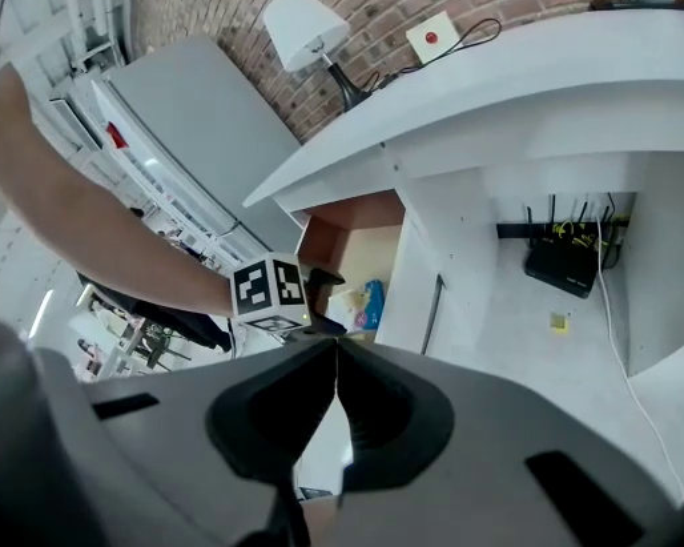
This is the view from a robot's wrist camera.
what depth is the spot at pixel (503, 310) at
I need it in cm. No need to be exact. 63cm
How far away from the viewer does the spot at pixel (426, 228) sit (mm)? 265mm
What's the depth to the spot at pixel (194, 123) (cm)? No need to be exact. 53cm
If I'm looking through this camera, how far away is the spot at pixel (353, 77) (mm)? 515mm
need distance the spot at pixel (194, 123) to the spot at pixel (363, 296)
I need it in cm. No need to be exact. 86cm
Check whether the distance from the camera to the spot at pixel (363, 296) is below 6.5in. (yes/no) No
